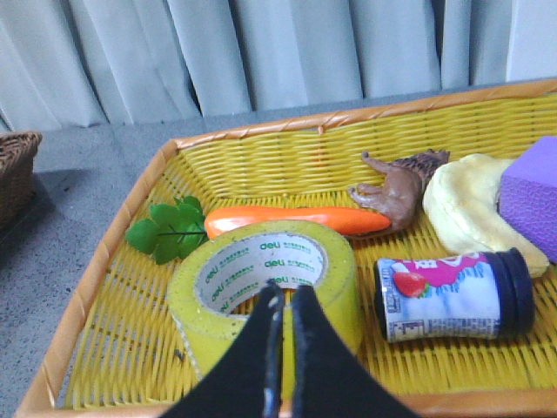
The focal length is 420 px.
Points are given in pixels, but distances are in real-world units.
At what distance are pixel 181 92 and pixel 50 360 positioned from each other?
46.5 centimetres

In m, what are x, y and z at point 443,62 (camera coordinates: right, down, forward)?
(0.211, -0.180, 0.562)

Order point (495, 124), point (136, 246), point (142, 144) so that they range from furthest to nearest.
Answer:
point (142, 144)
point (495, 124)
point (136, 246)

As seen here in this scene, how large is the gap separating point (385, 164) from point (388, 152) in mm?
28

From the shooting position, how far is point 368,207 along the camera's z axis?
0.335 metres

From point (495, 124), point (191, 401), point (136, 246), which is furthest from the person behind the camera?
point (495, 124)

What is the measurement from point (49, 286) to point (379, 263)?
0.947 feet

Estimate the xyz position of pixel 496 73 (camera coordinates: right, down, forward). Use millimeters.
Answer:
(276, -163, 553)

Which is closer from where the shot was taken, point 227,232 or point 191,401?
point 191,401

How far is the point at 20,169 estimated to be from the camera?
457 millimetres

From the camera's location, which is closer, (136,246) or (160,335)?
(160,335)

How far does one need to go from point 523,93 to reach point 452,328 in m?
0.231

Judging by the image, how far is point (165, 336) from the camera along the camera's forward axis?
11.25 inches

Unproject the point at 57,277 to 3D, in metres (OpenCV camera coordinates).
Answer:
(-0.200, 0.069, 0.382)

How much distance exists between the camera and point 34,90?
662mm

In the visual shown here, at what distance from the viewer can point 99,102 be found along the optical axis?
0.679 m

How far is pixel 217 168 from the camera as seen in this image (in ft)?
1.354

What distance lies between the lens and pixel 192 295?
244mm

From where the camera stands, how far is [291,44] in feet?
1.880

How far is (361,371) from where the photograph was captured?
0.242ft

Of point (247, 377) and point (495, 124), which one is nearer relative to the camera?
point (247, 377)

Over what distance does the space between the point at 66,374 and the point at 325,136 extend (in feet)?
0.894
